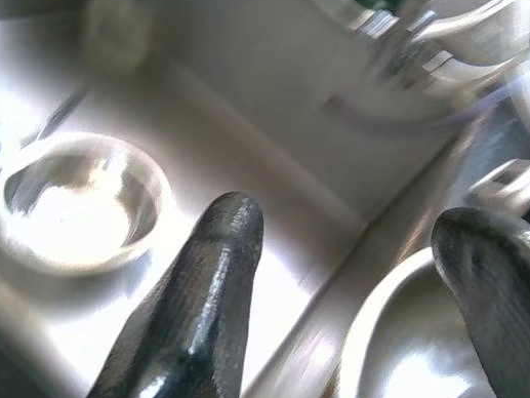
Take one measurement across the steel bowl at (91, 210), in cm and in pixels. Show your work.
Physical span ~ 14.8 cm
Edges: (1, 171), (156, 239)
Apparent span = sqrt((156 - 1)**2 + (239 - 171)**2) = 169 px
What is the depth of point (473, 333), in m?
0.08
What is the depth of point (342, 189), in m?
0.55
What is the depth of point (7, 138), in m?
0.43
